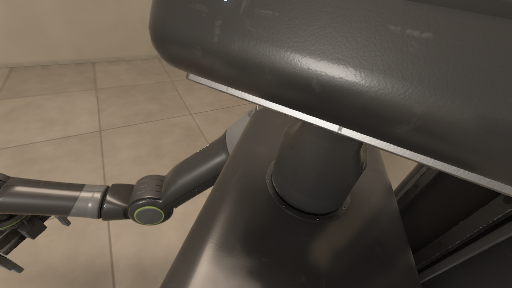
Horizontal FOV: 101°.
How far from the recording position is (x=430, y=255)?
0.17 m

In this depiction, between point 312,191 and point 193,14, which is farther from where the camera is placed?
point 312,191

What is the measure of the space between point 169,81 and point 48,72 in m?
0.85

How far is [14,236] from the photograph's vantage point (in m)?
0.45

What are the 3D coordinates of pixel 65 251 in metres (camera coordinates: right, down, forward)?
(-0.638, 0.360, 0.714)

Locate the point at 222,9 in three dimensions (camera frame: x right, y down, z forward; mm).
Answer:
(-11, -45, 72)

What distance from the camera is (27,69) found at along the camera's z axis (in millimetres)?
1564

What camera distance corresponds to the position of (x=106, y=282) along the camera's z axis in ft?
2.18

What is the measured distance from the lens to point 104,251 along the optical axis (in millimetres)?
729

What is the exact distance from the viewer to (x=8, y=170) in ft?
3.01

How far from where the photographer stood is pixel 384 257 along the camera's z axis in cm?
16.0

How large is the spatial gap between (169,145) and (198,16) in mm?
1172

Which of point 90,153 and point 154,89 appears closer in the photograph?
point 90,153

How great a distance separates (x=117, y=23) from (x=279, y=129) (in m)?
2.07

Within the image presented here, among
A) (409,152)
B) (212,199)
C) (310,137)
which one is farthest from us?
(212,199)

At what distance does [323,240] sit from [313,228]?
1.1 cm

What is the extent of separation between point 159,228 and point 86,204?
43.2cm

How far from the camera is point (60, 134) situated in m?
1.11

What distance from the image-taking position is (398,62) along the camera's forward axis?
0.188ft

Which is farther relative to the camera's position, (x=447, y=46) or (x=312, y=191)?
(x=312, y=191)

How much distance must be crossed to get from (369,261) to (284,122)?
174 millimetres

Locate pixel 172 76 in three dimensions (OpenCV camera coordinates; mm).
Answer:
(-695, -562, 1774)

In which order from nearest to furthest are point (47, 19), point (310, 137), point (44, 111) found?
point (310, 137) < point (44, 111) < point (47, 19)
